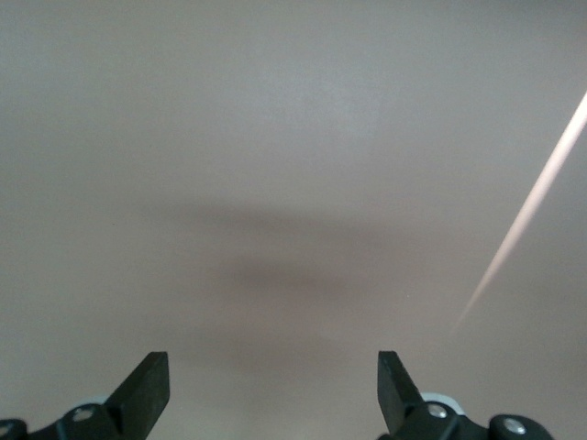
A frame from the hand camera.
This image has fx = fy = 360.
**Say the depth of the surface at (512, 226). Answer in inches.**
20.9 in from the camera.

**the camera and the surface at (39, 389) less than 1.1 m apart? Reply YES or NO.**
YES

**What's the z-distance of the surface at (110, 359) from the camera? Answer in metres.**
Around 0.589 m.

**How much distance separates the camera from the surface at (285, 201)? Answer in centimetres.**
I'd say 53.0 cm.

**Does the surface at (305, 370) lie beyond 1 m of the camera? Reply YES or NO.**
NO

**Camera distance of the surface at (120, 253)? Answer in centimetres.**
55.2 cm, roughly.

